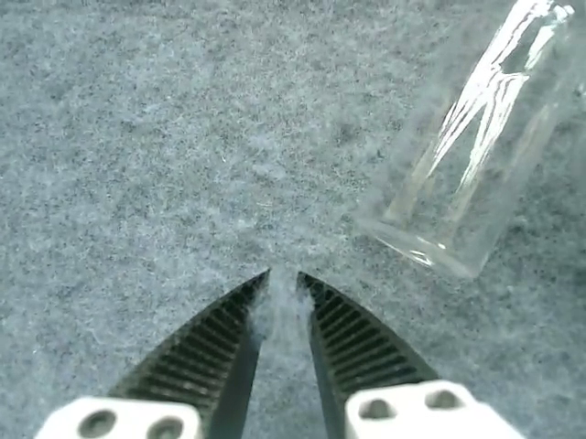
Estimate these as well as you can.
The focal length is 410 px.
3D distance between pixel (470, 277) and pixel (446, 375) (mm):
34
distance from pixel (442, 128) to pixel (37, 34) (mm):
192
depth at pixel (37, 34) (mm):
198
